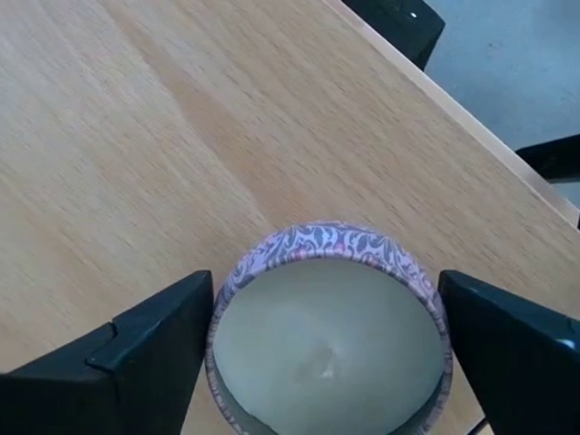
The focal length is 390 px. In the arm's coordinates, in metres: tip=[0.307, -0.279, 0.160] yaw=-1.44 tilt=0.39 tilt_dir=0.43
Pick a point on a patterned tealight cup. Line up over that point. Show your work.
Patterned tealight cup: pixel (324, 326)
Going straight down, the gripper lands at: (334, 284)
Offset right in the image ~ -0.001 m
Offset up in the image ~ -0.009 m
Image right, in the arm's axes = (cos(yaw), sin(yaw)) = (cos(-1.44), sin(-1.44)) = (0.130, -0.991)
Image up, in the arm's axes = (-sin(yaw), cos(yaw)) = (0.991, 0.130)
Move = offset right * image right + offset up * image up = -0.001 * (0.130, -0.991) + (-0.009) * (0.991, 0.130) = (-0.009, 0.000) m
New position = tip + move = (0.307, -0.279) + (-0.009, 0.000) = (0.298, -0.279) m
Length of the move = sqrt((-0.009)**2 + 0.000**2) = 0.009 m
Lined up already (within 0.02 m)? 0.009 < 0.02, so yes
